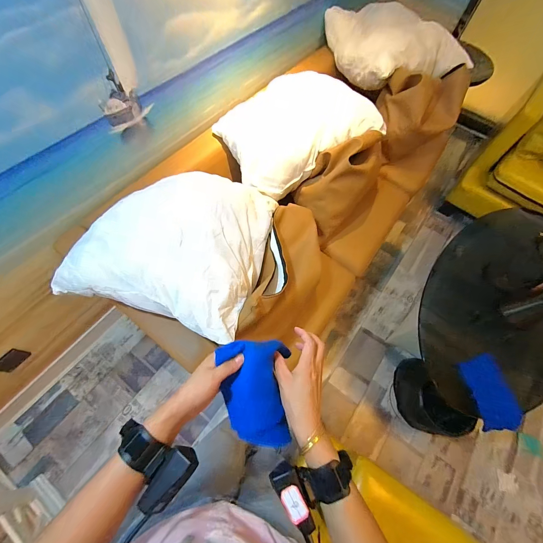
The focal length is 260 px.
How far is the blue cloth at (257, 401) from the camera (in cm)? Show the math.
Edge pixels: (252, 341), (252, 445)
Physical size ≈ 15.1 cm
Apparent size = 445 − 341 = 104 px
Distance = focal length × physical size / apparent size = 260 × 15.1 / 104 = 37.8 cm
